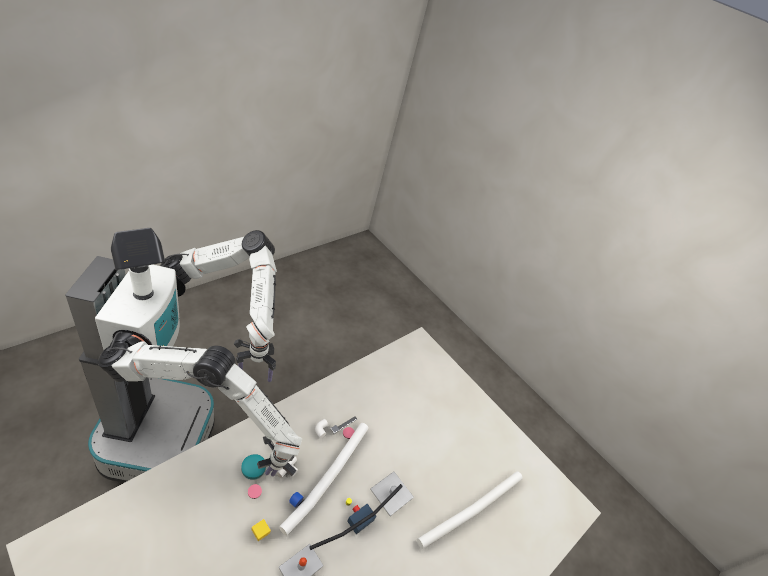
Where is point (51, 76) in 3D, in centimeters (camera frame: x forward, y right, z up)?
(203.7, -141.1, 89.8)

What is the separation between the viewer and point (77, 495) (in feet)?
7.640

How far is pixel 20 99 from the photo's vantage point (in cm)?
202.1

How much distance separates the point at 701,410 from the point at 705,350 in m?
0.362

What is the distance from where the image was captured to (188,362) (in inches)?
60.03

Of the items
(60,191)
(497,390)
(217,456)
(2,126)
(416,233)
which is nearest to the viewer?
(217,456)

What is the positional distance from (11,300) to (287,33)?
2.073 meters

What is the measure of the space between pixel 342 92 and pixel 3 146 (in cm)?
183.4

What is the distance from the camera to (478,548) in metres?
1.877

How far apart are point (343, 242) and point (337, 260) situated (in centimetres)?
24.5

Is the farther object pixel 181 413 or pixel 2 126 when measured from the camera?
pixel 181 413

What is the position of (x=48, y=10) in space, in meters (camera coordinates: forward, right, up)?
(1.887, -1.319, 1.091)

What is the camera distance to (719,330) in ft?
7.826

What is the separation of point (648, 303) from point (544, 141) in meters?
1.072

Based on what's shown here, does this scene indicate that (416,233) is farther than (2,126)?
Yes

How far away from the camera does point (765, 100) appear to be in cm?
196.8

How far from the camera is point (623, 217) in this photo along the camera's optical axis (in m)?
2.562

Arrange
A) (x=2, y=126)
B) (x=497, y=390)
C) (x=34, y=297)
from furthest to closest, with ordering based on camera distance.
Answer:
(x=497, y=390)
(x=34, y=297)
(x=2, y=126)

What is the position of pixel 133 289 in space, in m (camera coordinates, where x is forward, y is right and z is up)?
(1.715, -0.895, -0.005)

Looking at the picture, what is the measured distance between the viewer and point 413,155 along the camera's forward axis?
3595mm

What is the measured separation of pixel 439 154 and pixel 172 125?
5.719 ft

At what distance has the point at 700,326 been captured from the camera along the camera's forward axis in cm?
244.7

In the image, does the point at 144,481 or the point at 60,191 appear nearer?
the point at 144,481
